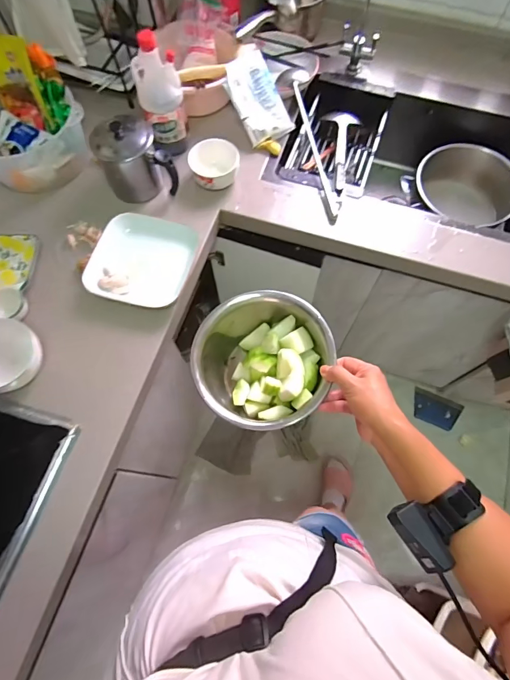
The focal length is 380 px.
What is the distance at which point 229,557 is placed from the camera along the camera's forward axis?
377mm

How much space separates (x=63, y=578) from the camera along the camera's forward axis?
57.9cm

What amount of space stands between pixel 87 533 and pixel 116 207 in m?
0.658

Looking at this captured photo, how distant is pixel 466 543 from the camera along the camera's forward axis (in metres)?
0.372

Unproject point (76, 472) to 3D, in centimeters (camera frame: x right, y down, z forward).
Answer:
(-29.7, 22.3, 62.8)

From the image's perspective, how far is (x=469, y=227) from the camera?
809 mm

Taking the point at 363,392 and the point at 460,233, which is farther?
the point at 460,233

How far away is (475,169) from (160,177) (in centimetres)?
79.3

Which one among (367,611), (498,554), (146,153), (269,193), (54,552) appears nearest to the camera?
(367,611)

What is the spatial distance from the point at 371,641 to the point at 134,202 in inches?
33.52

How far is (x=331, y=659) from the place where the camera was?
23.9 centimetres

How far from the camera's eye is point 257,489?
1.352 m

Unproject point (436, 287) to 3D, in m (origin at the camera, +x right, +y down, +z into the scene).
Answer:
(0.432, -0.122, 0.890)

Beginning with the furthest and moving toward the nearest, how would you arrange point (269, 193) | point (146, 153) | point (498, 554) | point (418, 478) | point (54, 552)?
point (269, 193) > point (146, 153) > point (54, 552) > point (418, 478) > point (498, 554)

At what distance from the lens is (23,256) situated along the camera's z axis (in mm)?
773

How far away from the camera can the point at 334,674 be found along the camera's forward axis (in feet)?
0.752

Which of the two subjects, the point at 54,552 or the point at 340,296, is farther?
the point at 340,296

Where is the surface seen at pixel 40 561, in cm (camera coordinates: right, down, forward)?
(-33.0, 34.4, 57.5)

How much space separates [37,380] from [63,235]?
31.2 cm

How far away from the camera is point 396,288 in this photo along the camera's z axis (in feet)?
3.067

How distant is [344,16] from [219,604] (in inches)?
49.79

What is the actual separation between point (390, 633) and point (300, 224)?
2.393 ft

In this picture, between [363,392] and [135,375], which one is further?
[135,375]
